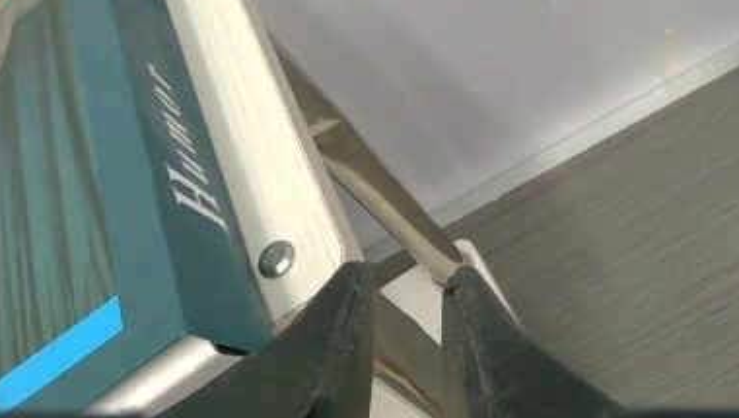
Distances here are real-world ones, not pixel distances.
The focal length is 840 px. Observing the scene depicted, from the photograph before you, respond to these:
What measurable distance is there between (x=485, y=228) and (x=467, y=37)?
0.15m

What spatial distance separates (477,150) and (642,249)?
0.15m

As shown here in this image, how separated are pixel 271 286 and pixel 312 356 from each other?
5.43 inches

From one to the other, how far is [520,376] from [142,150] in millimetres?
156

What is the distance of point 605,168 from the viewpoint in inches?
24.08

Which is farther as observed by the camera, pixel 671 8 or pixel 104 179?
pixel 671 8

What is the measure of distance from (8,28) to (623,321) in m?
0.41

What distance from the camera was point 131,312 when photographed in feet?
0.64

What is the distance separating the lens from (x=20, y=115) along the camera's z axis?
10.46 inches

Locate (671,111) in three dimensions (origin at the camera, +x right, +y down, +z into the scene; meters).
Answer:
(0.225, -0.072, 0.608)

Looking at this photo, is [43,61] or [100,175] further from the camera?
[43,61]

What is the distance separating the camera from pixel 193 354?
0.619ft

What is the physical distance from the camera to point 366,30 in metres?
0.54

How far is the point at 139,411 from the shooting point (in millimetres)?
193

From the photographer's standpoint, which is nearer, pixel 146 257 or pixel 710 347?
pixel 146 257

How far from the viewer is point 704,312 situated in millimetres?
524

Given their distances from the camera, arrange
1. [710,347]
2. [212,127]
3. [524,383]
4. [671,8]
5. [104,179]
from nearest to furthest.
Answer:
[524,383]
[104,179]
[212,127]
[710,347]
[671,8]

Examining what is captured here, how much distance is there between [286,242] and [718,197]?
41.1cm

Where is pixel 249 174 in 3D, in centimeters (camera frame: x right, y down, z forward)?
(-3.6, -1.1, 26.3)

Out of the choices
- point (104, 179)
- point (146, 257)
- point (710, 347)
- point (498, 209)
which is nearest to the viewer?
point (146, 257)

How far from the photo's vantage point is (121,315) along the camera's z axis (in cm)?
19.7

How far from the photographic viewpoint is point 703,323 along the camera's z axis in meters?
0.52

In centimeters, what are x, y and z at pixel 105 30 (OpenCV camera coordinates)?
(-8.2, -5.6, 26.7)
